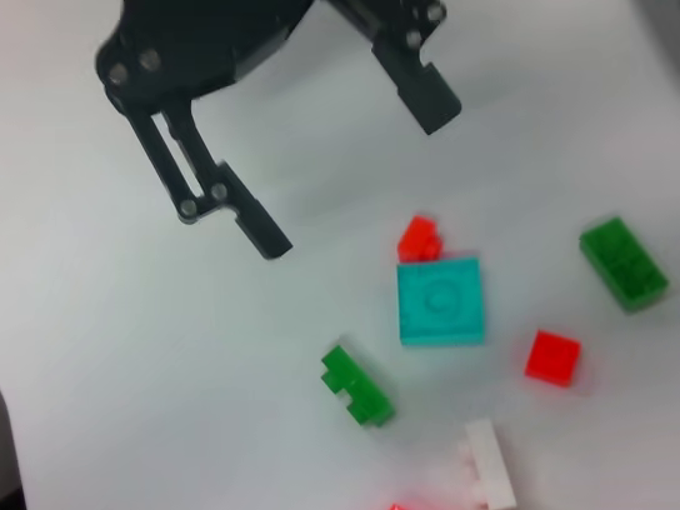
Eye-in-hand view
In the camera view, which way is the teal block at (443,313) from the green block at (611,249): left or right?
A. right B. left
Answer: B.
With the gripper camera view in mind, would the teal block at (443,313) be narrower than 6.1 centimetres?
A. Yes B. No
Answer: A.
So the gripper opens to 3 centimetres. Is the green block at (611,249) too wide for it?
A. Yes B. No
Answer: B.
